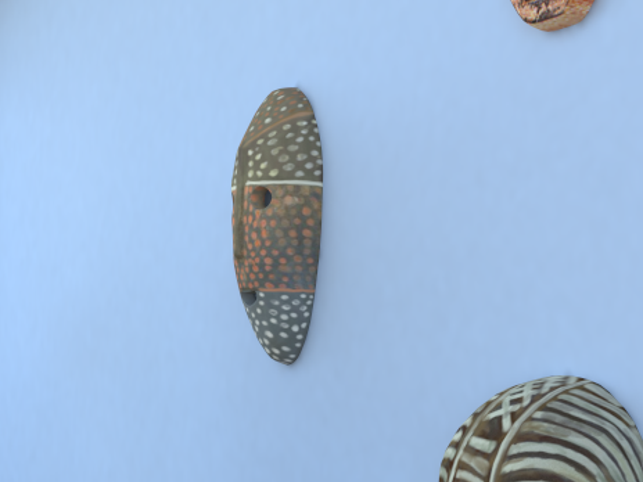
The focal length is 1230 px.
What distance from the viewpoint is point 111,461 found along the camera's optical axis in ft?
10.3

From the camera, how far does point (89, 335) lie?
329cm

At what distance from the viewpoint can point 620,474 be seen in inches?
60.9

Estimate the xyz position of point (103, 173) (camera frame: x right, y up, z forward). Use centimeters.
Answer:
(-58, 18, 325)

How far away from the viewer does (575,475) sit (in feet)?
5.05

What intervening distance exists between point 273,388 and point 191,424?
38 cm

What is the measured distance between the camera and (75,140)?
3439mm

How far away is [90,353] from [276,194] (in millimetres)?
1188

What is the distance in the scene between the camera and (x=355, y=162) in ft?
7.22

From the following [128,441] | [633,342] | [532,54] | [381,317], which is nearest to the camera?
[633,342]

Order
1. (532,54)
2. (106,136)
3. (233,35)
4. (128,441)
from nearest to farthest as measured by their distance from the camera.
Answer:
1. (532,54)
2. (233,35)
3. (128,441)
4. (106,136)

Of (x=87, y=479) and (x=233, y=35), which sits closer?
(x=233, y=35)

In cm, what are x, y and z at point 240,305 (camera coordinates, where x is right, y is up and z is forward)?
(-17, -13, 256)

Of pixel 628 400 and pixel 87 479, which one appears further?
pixel 87 479

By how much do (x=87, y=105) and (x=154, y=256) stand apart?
24.8 inches

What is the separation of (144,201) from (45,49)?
3.03 feet

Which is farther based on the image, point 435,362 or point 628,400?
point 435,362

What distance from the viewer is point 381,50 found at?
7.04 ft

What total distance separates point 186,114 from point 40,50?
1.09 metres

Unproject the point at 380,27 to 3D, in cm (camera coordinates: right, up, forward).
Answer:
(10, 37, 215)

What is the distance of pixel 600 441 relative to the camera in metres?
1.56

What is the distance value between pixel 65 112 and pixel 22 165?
399mm

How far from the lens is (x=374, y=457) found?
6.93 ft
